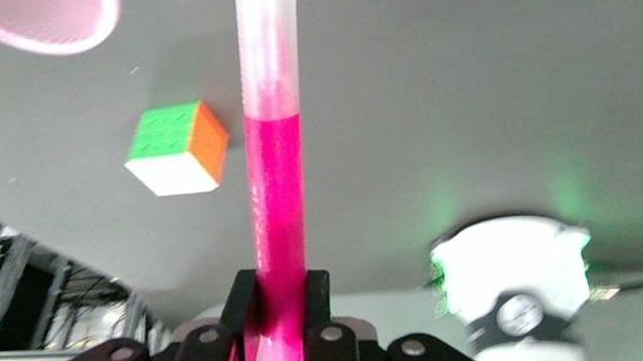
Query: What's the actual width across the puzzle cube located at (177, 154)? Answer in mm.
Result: 90 millimeters
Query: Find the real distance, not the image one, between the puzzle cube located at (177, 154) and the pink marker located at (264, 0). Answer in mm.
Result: 321 millimeters
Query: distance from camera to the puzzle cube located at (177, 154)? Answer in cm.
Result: 42.0 centimeters
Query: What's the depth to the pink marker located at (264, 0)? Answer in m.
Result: 0.121 meters
